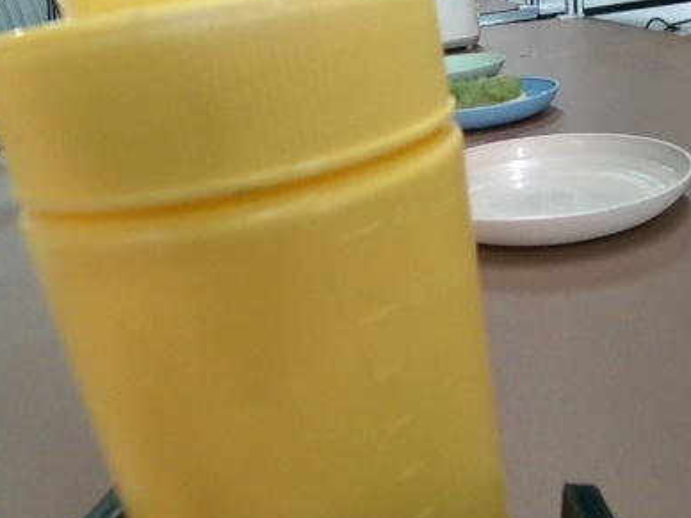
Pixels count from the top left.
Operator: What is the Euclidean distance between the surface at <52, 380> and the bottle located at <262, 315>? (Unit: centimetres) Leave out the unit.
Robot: 32.1
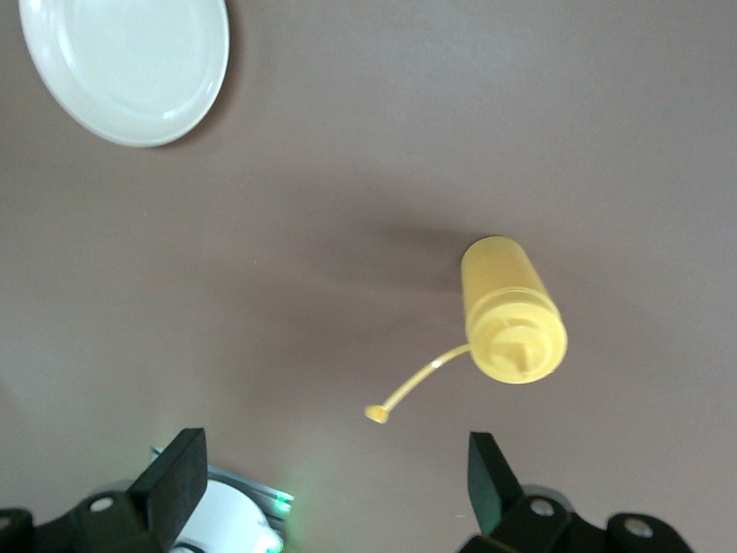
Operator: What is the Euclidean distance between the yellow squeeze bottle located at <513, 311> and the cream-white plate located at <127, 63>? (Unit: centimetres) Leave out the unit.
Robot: 41.9
